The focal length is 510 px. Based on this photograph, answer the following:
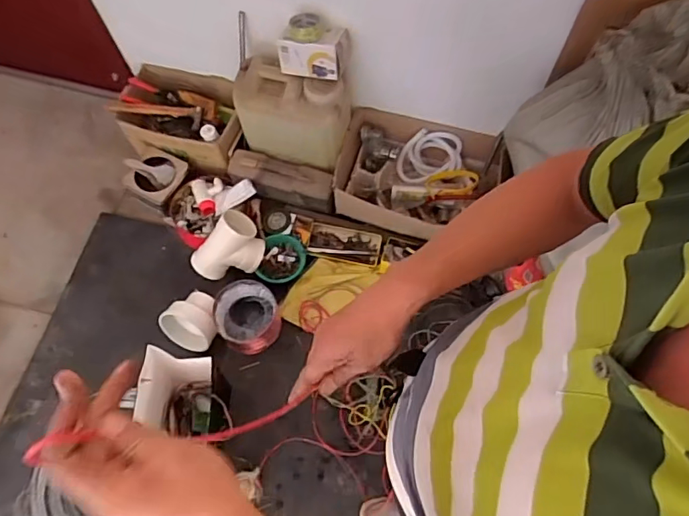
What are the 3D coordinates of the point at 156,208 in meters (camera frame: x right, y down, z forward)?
(-0.645, -0.171, 1.730)

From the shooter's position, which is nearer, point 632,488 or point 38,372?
point 632,488

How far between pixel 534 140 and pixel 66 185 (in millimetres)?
1729

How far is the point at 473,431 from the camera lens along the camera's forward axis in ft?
1.287

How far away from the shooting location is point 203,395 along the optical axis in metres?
1.496

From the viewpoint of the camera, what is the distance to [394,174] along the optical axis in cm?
175.1

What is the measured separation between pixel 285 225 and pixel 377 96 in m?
0.526

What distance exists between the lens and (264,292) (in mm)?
1559

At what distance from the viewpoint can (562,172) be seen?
1.680 ft

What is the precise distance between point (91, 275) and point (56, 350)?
0.827 ft

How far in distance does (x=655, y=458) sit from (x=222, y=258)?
144.5 centimetres

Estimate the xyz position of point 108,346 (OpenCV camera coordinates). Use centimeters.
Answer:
(-76.2, 28.8, 163.6)

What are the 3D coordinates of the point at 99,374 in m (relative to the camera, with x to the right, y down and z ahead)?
(-0.780, 0.369, 1.606)

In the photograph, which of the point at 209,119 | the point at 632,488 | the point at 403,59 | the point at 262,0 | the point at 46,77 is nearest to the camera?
the point at 632,488

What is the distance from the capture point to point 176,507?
333 millimetres

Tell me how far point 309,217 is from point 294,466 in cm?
76.4

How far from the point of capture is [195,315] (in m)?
1.482

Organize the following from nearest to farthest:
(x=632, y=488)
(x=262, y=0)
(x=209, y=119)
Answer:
(x=632, y=488) < (x=262, y=0) < (x=209, y=119)

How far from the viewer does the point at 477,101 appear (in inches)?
75.43

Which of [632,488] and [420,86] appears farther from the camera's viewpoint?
[420,86]

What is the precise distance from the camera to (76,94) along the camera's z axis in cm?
191.2

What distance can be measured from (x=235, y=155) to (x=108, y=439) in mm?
1422

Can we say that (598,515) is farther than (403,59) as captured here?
No
